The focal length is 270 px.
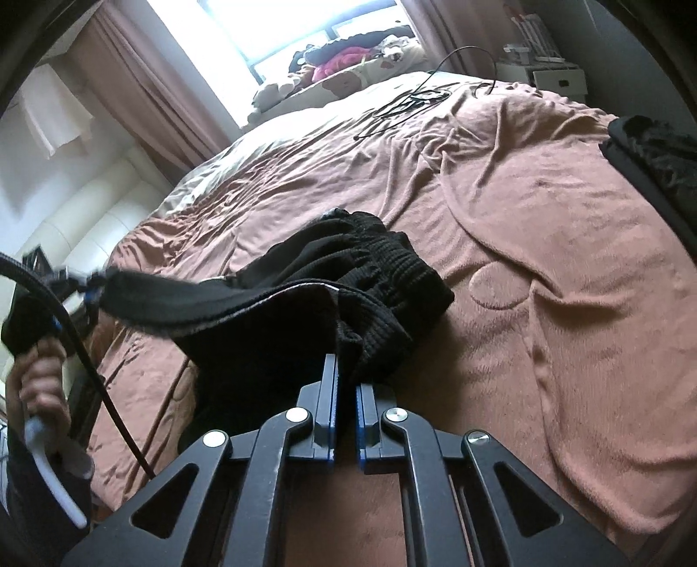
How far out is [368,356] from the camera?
5.59 inches

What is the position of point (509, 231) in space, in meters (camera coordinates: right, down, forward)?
(0.173, -0.063, 0.250)

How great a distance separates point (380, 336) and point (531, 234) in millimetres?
209

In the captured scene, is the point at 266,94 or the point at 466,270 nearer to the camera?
the point at 466,270

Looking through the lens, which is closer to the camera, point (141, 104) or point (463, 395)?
point (463, 395)

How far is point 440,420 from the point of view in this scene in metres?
0.18

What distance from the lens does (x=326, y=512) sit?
162 millimetres

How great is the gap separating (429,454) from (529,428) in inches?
5.34

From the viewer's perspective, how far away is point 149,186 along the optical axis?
1.37 meters

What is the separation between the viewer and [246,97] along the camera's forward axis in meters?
1.56

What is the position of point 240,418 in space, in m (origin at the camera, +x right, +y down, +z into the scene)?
(-0.087, 0.106, 0.204)

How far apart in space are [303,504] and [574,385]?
227 millimetres

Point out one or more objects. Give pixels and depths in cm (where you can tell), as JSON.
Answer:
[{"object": "black pants", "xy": [349, 279]}, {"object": "blanket", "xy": [545, 244], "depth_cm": 21.9}]

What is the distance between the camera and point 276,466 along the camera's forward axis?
6.2 cm

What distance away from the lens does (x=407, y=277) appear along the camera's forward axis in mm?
194

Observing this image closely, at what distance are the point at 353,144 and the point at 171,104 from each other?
129.2 cm

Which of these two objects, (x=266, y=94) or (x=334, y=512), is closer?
(x=334, y=512)

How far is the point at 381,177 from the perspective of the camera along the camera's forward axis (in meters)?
0.42
